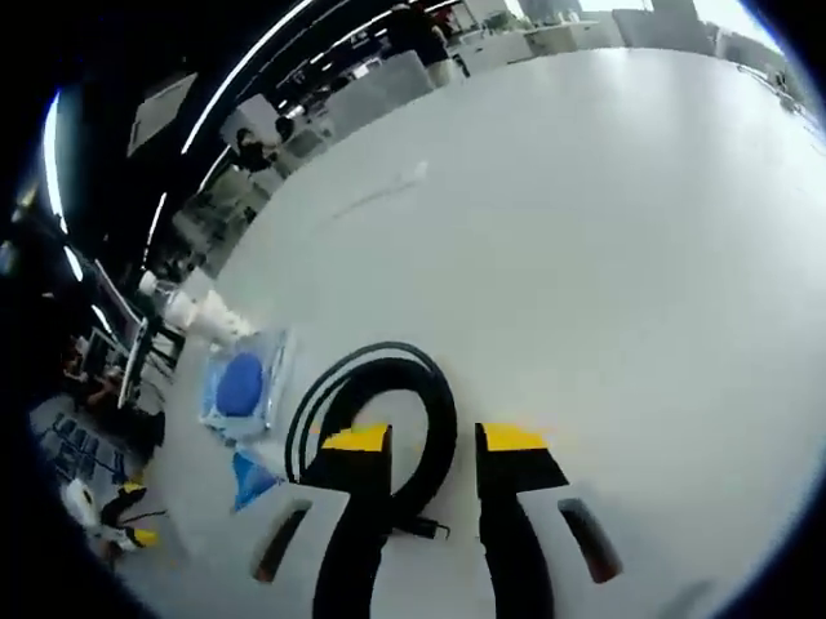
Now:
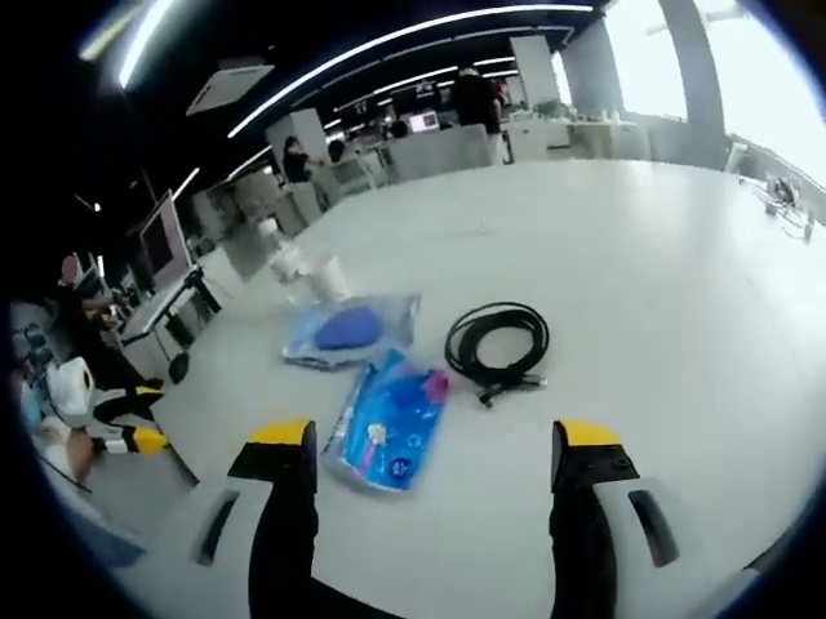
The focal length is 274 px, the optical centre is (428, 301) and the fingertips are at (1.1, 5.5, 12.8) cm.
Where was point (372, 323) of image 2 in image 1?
[256, 375]
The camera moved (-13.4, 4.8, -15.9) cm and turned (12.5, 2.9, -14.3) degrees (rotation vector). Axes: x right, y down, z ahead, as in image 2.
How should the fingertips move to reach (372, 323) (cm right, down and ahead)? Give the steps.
Match in image 1: (256, 375)
Lens distortion: too large to triangulate
Estimated depth ≈ 36.3 cm
Right of the camera ≈ -7.6 cm
Down from the camera ≈ 2.9 cm
From the fingertips = (right, down, depth) - fingertips = (-7.6, 2.9, 36.3) - (1.1, 5.5, 12.8) = (-8.7, -2.6, 23.5) cm
Is that point where the fingertips would close? no
